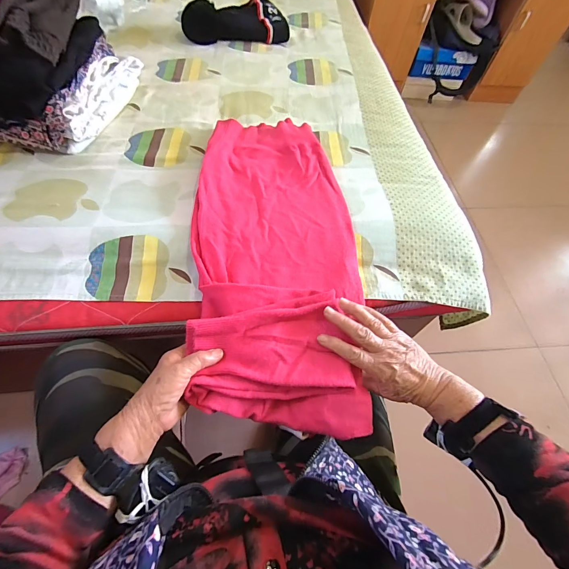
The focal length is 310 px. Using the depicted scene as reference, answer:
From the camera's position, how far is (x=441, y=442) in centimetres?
40.3

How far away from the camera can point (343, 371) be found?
1.278ft

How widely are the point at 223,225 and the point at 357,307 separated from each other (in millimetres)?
241

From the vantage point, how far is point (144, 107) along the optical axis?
67.7cm

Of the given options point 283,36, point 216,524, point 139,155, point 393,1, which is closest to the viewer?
point 216,524

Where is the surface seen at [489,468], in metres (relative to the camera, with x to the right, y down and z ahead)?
(0.224, 0.201, 0.339)

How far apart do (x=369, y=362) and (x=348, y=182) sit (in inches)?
13.51

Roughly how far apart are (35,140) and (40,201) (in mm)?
134

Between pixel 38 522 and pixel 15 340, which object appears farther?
pixel 15 340

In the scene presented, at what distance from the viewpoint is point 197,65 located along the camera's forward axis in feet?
2.553

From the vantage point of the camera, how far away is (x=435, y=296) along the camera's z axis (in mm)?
467

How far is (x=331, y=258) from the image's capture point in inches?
18.65

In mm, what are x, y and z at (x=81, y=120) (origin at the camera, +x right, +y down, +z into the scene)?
(-369, -296, 563)

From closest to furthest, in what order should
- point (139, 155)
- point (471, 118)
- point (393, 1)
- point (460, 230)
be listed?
point (460, 230)
point (139, 155)
point (393, 1)
point (471, 118)

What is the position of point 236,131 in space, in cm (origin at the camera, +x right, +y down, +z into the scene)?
(-9.6, -30.3, 62.5)

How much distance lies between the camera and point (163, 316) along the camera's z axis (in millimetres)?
436

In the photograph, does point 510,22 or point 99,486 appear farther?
point 510,22

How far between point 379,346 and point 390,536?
0.798 feet

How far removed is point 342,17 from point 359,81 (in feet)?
1.245

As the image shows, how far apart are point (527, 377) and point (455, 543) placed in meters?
0.608

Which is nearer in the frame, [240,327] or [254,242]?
[240,327]

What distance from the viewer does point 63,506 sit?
0.279 metres

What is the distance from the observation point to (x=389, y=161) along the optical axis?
0.623 m
